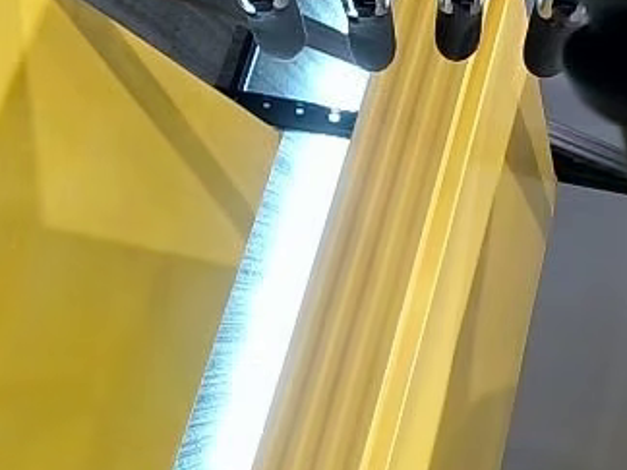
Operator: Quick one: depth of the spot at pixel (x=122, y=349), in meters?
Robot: 0.538 m.
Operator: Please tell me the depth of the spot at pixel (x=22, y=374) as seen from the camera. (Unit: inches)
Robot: 18.0 in.
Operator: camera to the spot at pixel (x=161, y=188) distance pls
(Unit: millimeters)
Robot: 528 mm.
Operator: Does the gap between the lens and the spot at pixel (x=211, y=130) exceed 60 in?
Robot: No.
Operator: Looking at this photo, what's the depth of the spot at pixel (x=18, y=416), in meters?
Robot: 0.463 m.
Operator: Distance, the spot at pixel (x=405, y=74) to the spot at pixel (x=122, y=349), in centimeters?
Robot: 40.6 cm.
